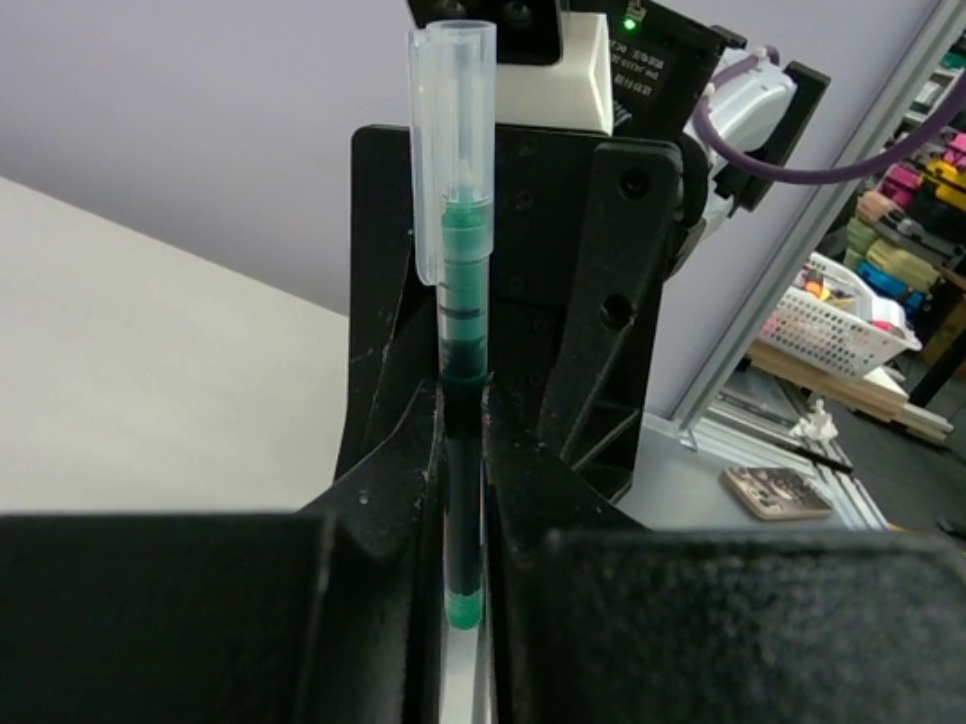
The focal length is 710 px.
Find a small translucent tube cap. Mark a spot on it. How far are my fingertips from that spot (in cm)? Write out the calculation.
Where the fingertips would meet: at (461, 391), depth ≈ 14.9 cm
Small translucent tube cap: at (452, 51), depth ≈ 10.8 cm
Forward = object depth − fingertip depth = 10.8 − 14.9 = -4.1 cm
Right of the fingertips ≈ -0.1 cm
Down from the fingertips ≈ -5.7 cm
Distance = √(forward² + right² + down²) = √((-4.1)² + (-0.1)² + (-5.7)²) = 7.0 cm
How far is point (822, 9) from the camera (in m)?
0.707
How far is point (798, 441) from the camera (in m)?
1.005
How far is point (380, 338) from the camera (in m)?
0.187
